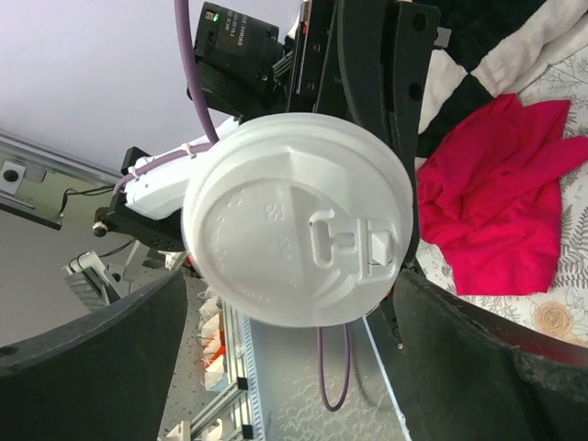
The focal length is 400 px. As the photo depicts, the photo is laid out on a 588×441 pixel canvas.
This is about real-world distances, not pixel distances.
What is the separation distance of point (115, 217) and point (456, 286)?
0.461 m

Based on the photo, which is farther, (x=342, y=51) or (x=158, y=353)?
(x=342, y=51)

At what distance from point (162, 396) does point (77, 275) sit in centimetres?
85.5

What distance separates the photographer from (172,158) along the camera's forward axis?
0.416 meters

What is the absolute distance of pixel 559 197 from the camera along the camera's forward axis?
485 mm

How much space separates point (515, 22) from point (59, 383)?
0.582 m

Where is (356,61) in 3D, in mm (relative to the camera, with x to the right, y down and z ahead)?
(28, -71, 178)

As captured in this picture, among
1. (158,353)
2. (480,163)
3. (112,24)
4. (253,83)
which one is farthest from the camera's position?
(112,24)

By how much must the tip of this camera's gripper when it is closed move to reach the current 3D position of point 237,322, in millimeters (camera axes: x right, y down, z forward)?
(-147, 248, 889)

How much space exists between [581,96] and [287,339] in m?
0.655

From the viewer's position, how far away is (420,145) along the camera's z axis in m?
0.576

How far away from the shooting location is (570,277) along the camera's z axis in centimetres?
45.1

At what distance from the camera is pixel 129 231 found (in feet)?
1.601

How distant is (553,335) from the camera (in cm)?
44.5

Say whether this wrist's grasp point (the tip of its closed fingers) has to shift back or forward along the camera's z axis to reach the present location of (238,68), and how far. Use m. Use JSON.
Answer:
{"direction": "forward", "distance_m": 0.108}

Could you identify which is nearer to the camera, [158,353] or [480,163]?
[158,353]

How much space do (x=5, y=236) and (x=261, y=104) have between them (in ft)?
8.279

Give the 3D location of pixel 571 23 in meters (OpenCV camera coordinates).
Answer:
(0.347, -0.246, 0.495)

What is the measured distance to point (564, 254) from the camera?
1.521 feet

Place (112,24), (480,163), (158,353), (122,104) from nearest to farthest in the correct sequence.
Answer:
(158,353), (480,163), (112,24), (122,104)

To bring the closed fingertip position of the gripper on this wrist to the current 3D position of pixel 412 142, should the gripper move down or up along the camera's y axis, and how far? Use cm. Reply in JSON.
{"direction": "up", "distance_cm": 5.5}

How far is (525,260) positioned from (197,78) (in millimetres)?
436

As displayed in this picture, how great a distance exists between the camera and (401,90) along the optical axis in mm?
183

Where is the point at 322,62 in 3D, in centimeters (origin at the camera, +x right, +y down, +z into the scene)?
(1.4, -7.8, 19.8)

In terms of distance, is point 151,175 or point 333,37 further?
point 151,175

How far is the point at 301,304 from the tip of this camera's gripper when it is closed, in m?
0.013

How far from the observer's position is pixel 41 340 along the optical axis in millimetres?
81
